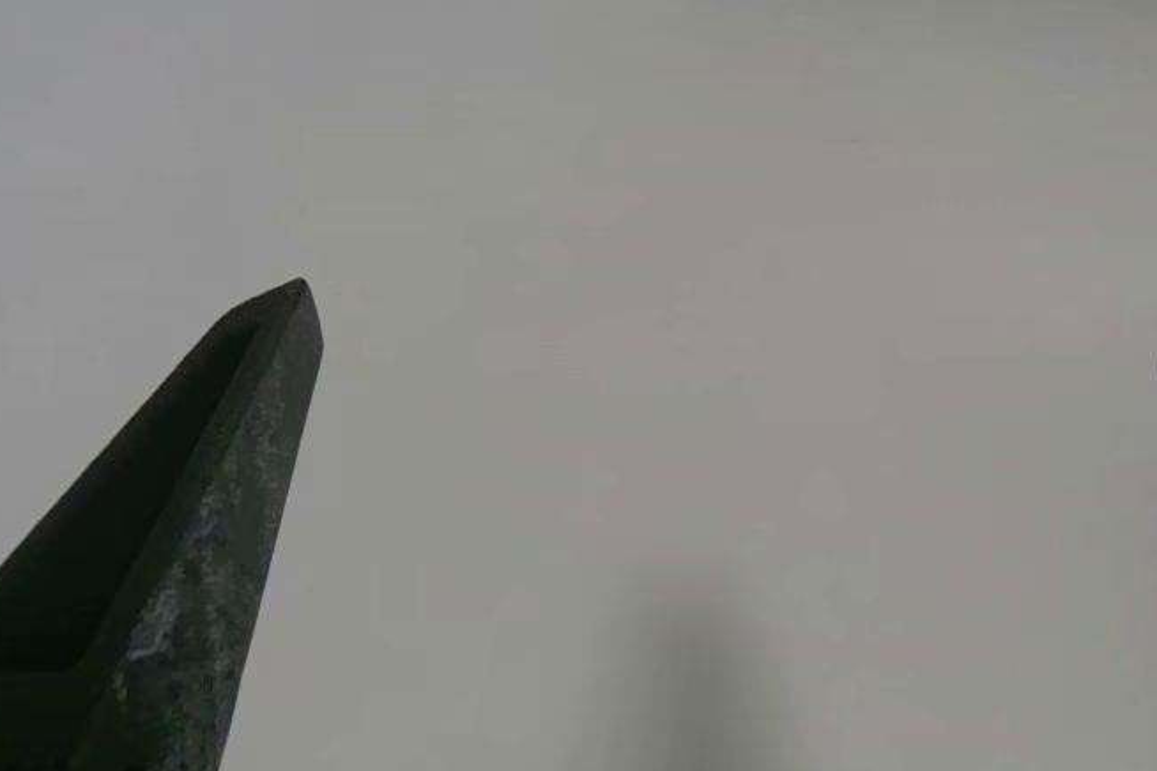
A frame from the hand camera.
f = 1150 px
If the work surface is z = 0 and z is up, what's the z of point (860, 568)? Its height is 0 millimetres.
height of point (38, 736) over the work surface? It's 110 millimetres up.
